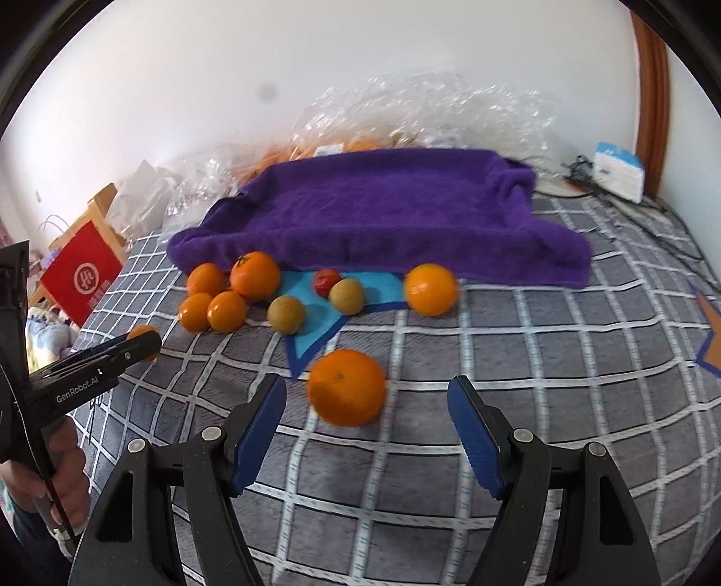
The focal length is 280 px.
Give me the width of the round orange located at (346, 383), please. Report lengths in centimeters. 3.9
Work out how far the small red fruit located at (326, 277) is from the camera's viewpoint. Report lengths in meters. 0.198
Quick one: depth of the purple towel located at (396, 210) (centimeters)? 27.1
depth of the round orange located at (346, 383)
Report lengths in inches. 5.1
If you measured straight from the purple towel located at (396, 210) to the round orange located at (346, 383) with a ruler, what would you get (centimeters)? 20.0
